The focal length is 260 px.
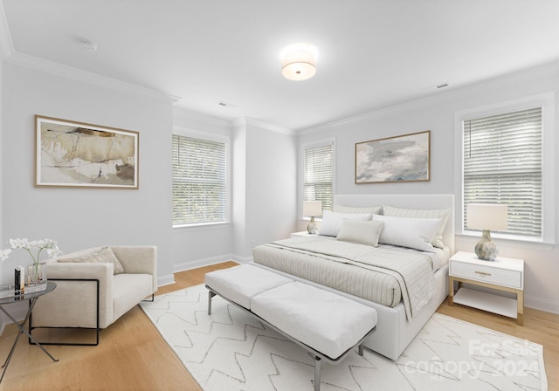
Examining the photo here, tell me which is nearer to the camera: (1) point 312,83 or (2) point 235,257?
(1) point 312,83

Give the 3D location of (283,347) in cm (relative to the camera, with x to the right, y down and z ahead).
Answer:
(3, 128, 217)

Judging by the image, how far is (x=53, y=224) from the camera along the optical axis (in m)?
2.82

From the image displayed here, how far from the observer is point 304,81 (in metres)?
3.21

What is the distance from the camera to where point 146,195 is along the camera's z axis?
3.53 m

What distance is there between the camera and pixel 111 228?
3227 millimetres

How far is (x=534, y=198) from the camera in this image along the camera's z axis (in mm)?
2973

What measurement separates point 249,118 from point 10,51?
9.83 feet

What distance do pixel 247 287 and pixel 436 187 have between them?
2.99 meters

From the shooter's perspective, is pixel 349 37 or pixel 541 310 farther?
pixel 541 310

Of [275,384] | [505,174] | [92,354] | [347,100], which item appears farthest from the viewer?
[347,100]

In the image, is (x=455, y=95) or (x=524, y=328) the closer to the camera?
(x=524, y=328)

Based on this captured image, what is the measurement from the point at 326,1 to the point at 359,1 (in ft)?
0.78

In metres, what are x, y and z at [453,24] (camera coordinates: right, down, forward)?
(1.42, -1.39, 2.12)

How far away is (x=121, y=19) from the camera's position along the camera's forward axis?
6.78 ft

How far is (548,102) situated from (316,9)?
112 inches

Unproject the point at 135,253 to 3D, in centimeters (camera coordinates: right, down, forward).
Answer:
(-165, 67, 298)

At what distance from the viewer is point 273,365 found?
196 centimetres

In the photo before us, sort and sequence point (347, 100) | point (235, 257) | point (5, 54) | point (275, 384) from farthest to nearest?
point (235, 257), point (347, 100), point (5, 54), point (275, 384)

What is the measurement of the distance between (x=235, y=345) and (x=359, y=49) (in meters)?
2.92

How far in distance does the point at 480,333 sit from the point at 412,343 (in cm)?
73

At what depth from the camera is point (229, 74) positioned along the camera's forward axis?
3.02m

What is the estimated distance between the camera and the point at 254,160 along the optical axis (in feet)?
15.9
